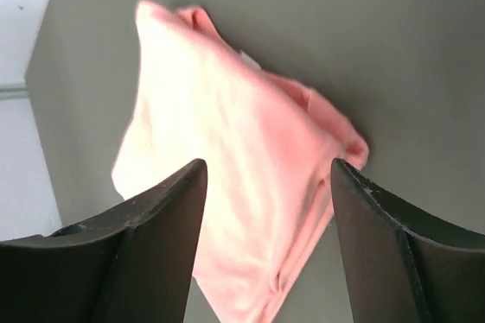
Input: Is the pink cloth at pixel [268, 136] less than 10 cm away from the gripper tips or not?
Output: yes
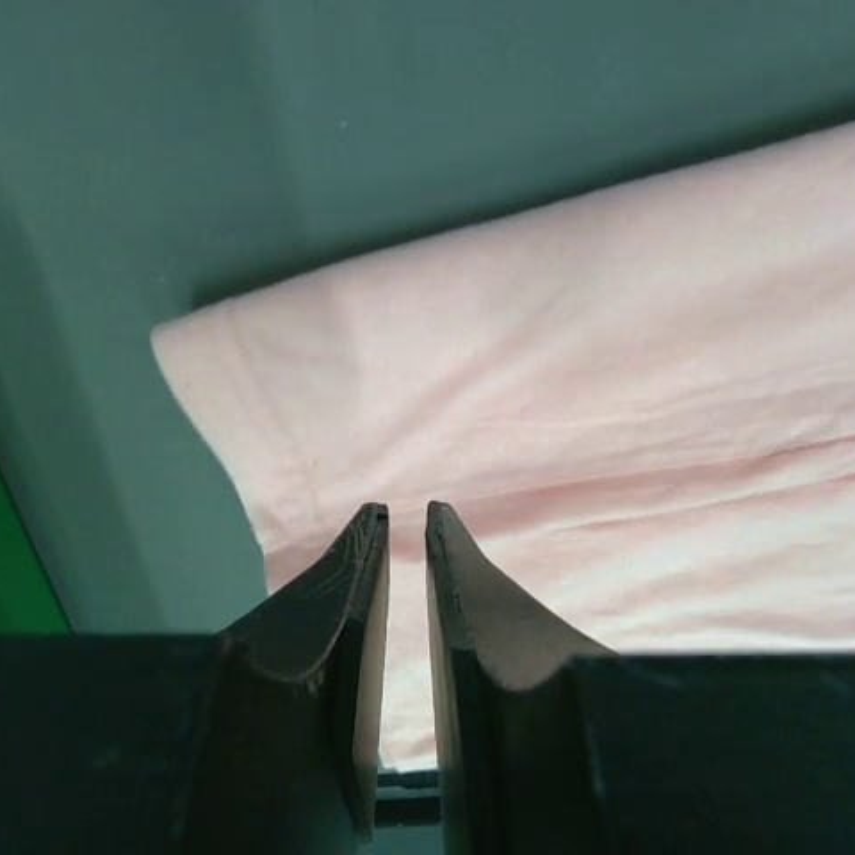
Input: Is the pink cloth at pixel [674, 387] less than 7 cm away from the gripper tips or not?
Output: no
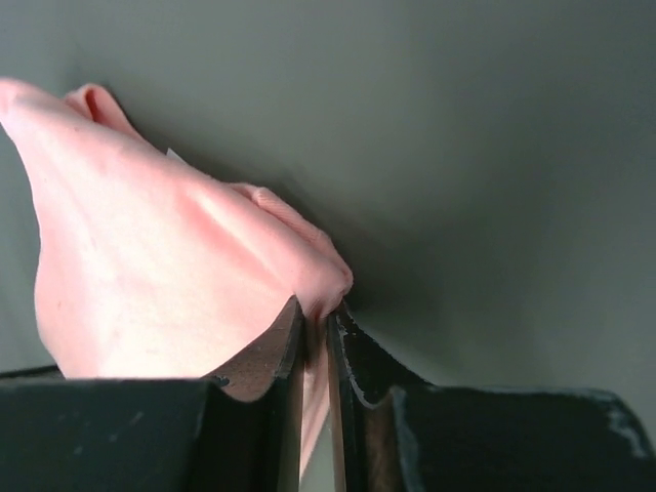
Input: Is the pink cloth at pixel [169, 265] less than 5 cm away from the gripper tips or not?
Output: no
